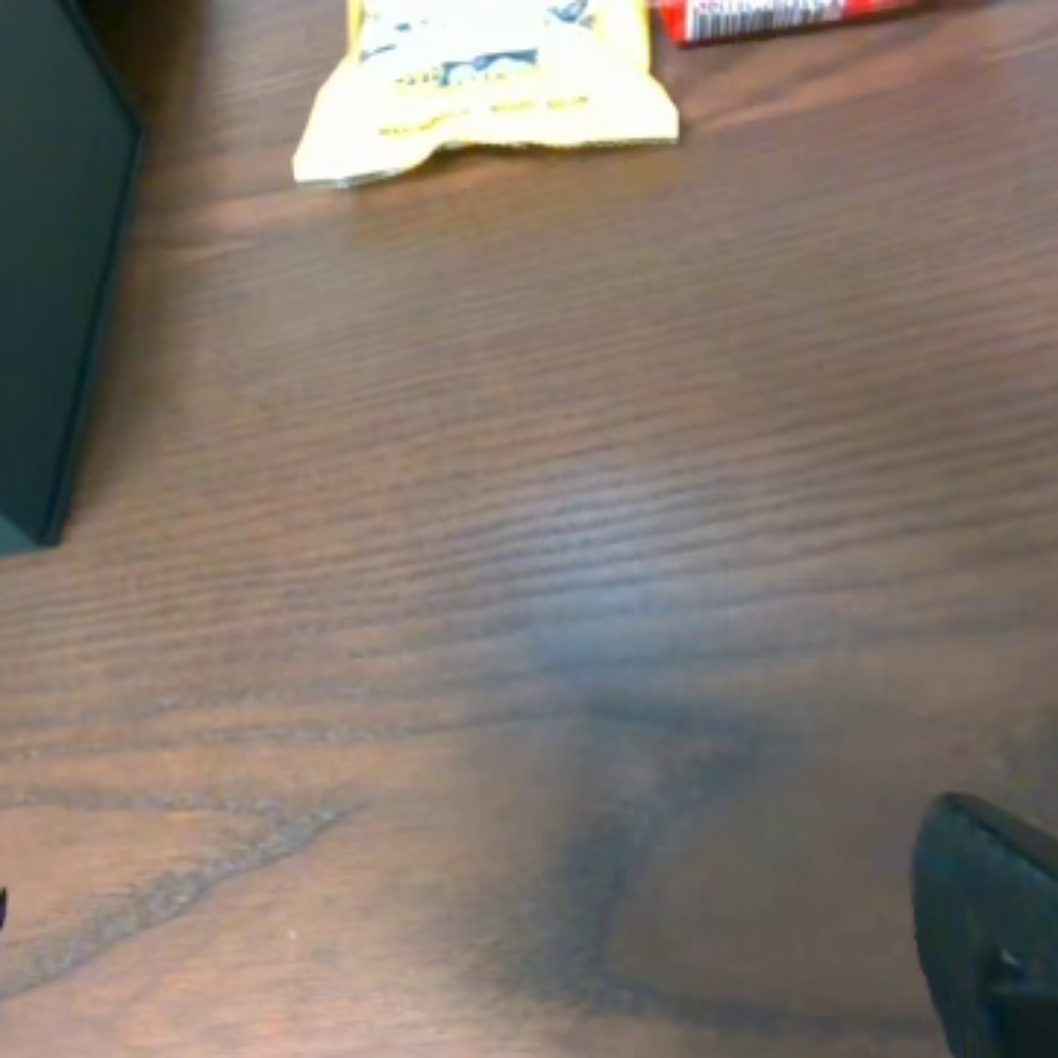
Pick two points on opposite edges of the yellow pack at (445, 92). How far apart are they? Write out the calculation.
True span ≈ 10.1 cm
Edge pixels: (321, 92), (665, 92)
Span in the image = 665 − 321 = 344 px
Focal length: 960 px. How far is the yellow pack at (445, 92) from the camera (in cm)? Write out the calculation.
Distance from the camera = focal length × true span / span in the image = 960 × 10.1 / 344 = 28.2 cm
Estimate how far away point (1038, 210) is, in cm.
23.1
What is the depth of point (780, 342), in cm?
23.0
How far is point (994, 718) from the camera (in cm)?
17.6
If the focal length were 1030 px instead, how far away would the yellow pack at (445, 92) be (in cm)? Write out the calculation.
Distance from the camera = focal length × true span / span in the image = 1030 × 10.1 / 344 = 30.2 cm
